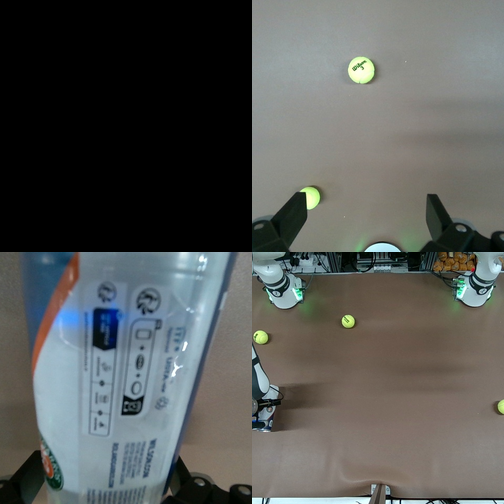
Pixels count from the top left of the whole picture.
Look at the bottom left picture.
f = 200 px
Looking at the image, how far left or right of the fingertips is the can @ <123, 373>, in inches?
0.4 in to the right
